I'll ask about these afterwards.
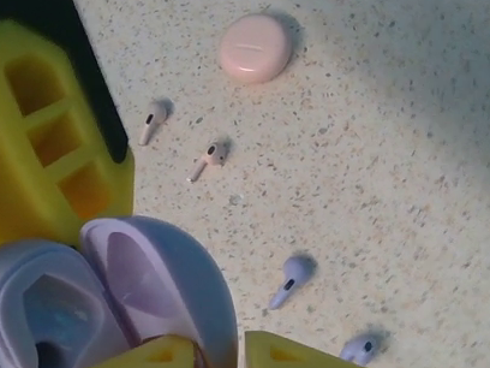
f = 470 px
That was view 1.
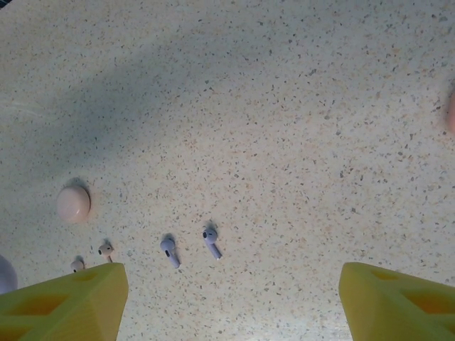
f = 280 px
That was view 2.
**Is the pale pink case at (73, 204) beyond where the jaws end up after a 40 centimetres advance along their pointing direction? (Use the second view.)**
nope

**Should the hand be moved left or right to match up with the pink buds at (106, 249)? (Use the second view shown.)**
left

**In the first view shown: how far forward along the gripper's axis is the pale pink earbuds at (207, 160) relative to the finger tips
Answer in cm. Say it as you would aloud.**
twenty-two centimetres

